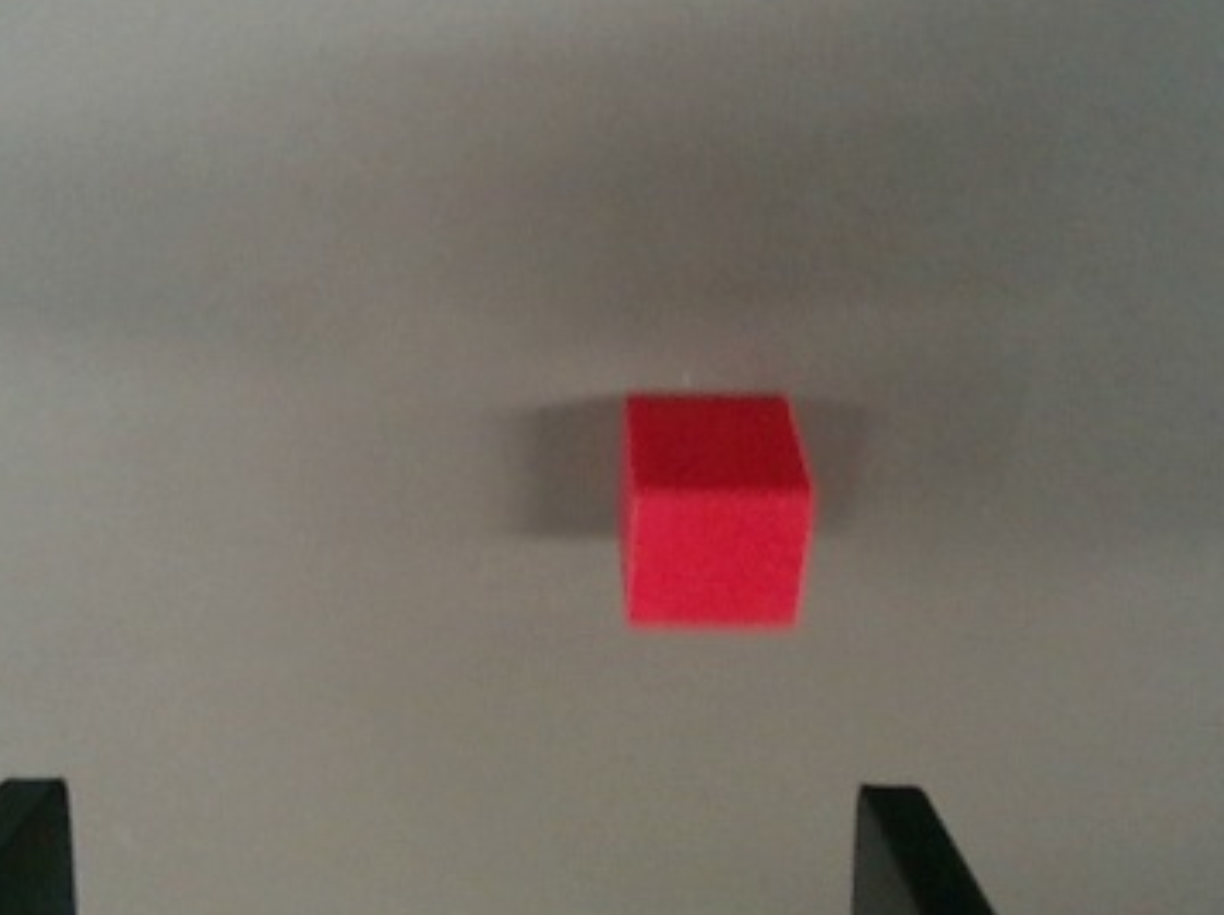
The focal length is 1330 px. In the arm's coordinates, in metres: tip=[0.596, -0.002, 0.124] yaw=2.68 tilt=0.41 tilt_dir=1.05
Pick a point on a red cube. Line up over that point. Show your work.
Red cube: pixel (718, 508)
Where the gripper would land: (510, 363)
Error right in the picture ≈ 0.042 m
Error up in the picture ≈ -0.016 m
Picture right, in the arm's axes = (cos(yaw), sin(yaw)) = (cos(2.68), sin(2.68)) = (-0.895, 0.445)
Picture up, in the arm's axes = (-sin(yaw), cos(yaw)) = (-0.445, -0.895)
Move = error right × picture right + error up × picture up = 0.042 × (-0.895, 0.445) + (-0.016) × (-0.445, -0.895) = (-0.030, 0.033) m
Goal = tip + move = (0.596, -0.002) + (-0.030, 0.033) = (0.566, 0.031) m
Length of the move = √((-0.030)² + 0.033²) = 0.045 m
Lined up before the move (within 0.02 m)? 0.045 ≥ 0.02, so no
